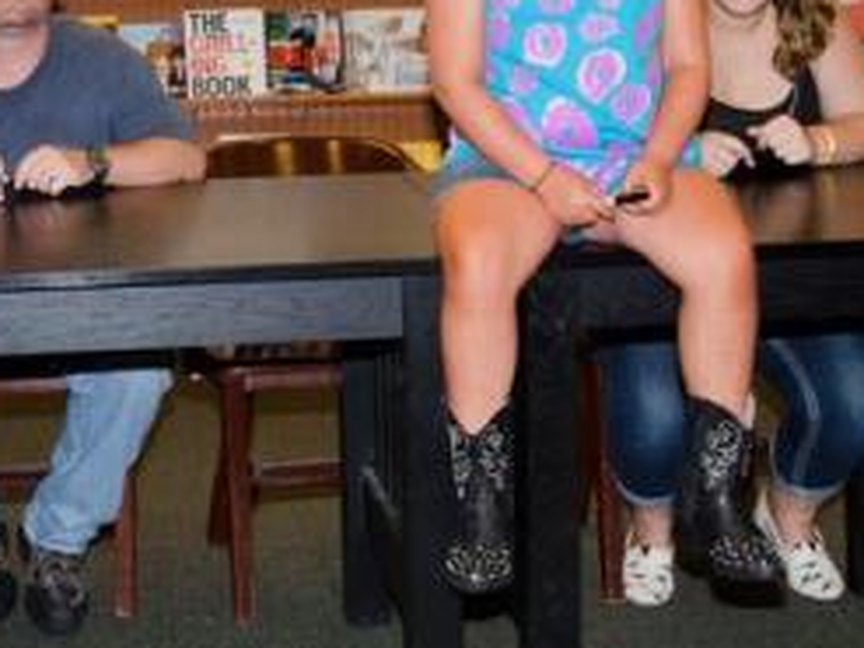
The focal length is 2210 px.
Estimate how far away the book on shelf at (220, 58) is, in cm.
598.4
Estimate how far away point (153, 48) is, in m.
5.996
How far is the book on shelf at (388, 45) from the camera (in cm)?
605.5
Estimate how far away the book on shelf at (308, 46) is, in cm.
602.0
